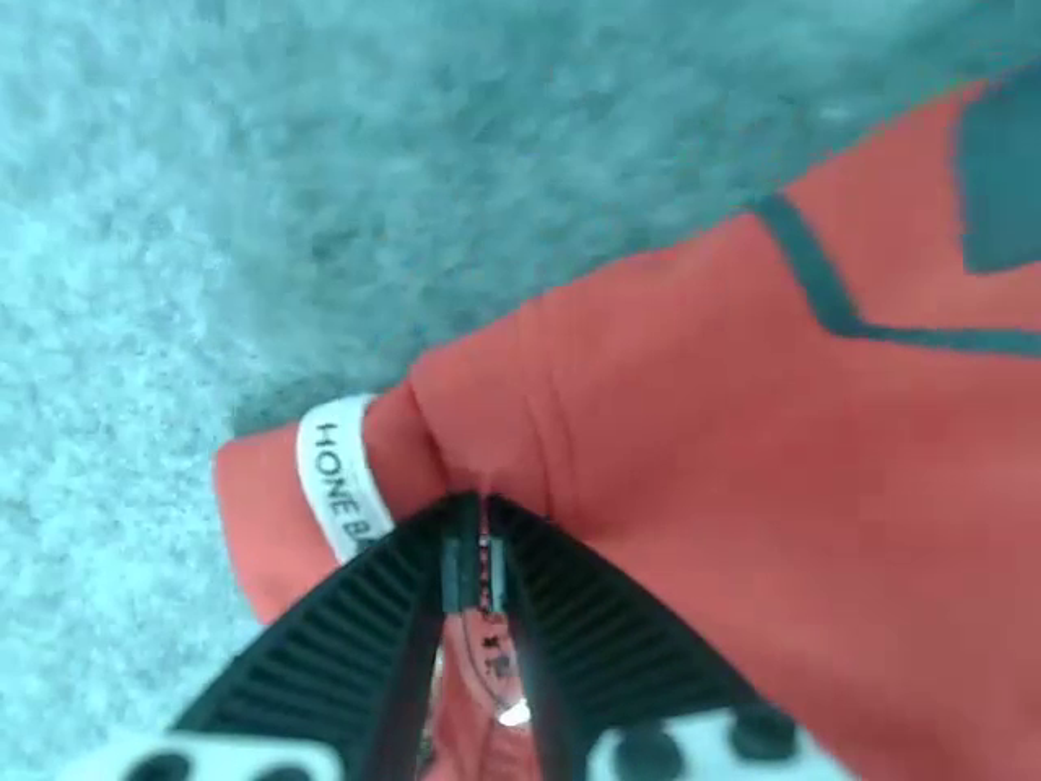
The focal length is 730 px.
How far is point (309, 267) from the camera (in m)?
0.109
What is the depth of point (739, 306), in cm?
10.3
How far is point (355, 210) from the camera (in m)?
0.106
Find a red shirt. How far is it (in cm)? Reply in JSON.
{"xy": [732, 440], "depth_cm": 10.9}
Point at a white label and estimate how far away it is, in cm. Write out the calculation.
Position in the image: (337, 475)
Endpoints: (301, 486), (370, 475)
Size in pixels = √((370 - 301)² + (486 - 475)²) = 70 px
Actual size ≈ 1.1 cm
Distance from the camera = focal length × actual size / size in pixels = 730 × 1.1 / 70 = 11.5 cm
